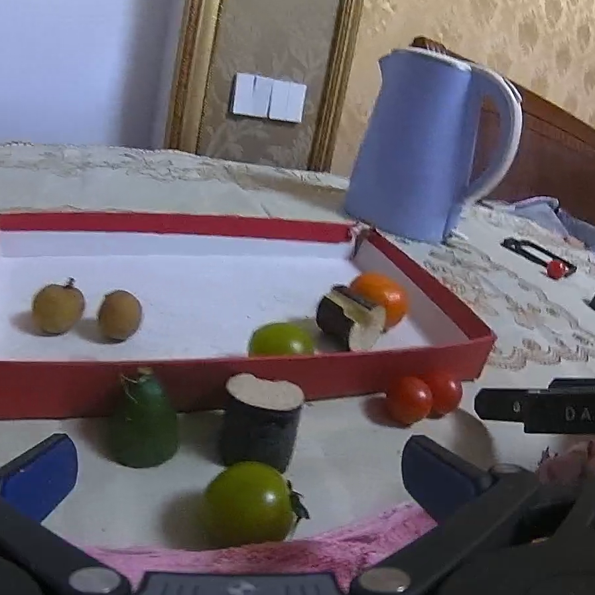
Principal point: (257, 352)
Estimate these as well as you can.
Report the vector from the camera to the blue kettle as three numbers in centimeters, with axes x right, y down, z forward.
20.0, -16.0, 54.0
